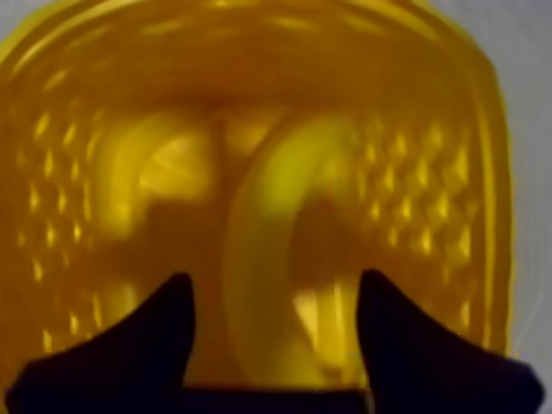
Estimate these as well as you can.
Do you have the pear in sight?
no
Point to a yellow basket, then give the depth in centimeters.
(43, 165), 15.3 cm
